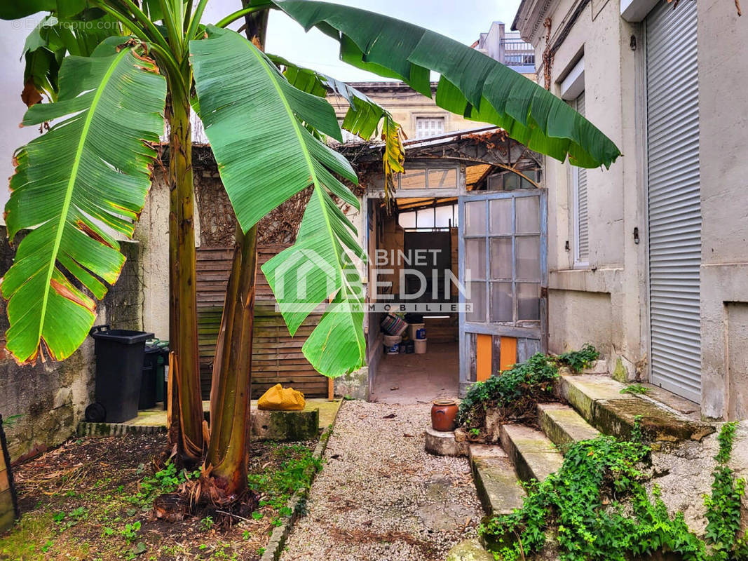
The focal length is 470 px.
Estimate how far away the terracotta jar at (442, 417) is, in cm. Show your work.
Endpoints: (444, 399), (444, 432)
Actual span ≈ 34.0 cm
Span in pixels = 432 - 399 = 33 px
Distance = focal length * actual span / span in pixels = 470 * 34.0 / 33 = 484.2 cm
